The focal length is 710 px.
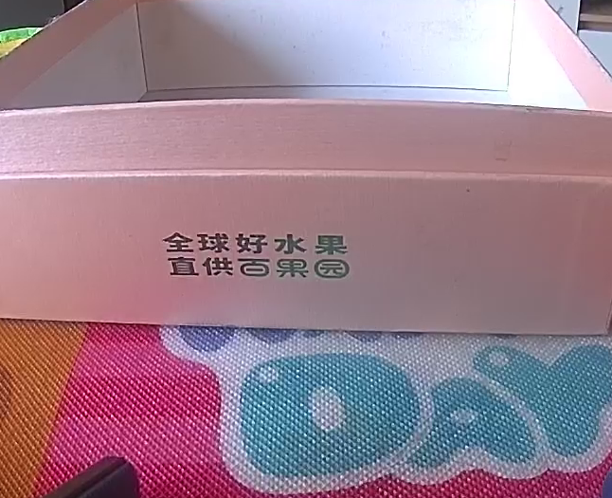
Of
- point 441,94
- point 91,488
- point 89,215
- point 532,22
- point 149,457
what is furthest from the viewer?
point 441,94

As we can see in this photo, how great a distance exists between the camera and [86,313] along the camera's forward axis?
202 mm

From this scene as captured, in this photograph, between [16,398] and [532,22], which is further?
[532,22]

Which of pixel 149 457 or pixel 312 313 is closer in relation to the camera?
pixel 149 457

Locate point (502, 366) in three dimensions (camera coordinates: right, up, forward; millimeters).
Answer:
(52, -31, 182)

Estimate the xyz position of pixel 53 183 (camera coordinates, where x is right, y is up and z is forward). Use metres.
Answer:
(-0.067, 0.018, 0.179)

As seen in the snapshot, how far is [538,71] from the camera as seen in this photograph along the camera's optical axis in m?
0.270

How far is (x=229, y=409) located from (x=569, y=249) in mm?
97

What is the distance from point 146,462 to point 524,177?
0.114 meters

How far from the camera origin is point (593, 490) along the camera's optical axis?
14.5 cm

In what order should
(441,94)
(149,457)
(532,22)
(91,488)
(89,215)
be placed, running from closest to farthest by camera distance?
(91,488)
(149,457)
(89,215)
(532,22)
(441,94)

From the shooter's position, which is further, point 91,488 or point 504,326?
point 504,326

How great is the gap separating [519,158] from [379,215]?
0.037 meters

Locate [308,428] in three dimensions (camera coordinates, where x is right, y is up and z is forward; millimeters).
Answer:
(0, -43, 168)

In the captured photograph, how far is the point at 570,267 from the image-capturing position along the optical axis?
17.8 cm

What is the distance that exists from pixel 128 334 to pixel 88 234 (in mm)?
33

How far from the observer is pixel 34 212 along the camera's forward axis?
18.4cm

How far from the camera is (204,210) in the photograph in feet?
0.588

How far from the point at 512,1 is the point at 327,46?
0.093 m

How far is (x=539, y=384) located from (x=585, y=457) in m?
0.026

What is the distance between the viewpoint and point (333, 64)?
1.134ft

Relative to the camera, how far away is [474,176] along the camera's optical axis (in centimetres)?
16.8

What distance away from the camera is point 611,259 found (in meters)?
0.175
